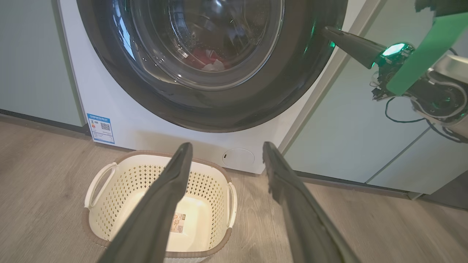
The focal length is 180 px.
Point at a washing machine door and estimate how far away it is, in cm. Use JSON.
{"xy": [292, 73], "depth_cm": 39.0}
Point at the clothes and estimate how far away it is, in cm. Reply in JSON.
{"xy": [208, 60], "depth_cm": 43.2}
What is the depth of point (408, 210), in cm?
81.3
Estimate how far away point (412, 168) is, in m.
0.682
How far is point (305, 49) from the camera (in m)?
0.360
